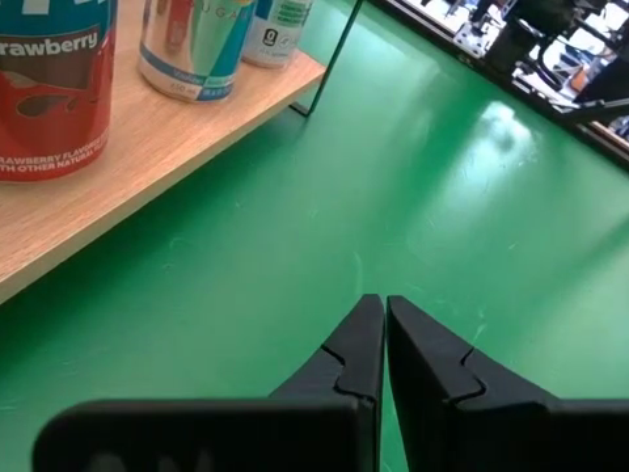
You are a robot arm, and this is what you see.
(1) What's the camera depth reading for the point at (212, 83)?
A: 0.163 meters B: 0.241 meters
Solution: B
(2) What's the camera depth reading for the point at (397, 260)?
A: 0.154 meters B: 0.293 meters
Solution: B
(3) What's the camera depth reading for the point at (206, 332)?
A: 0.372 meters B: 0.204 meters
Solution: B
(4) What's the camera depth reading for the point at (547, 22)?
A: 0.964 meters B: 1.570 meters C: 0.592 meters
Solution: C
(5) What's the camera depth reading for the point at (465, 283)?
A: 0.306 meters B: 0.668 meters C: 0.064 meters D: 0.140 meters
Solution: A
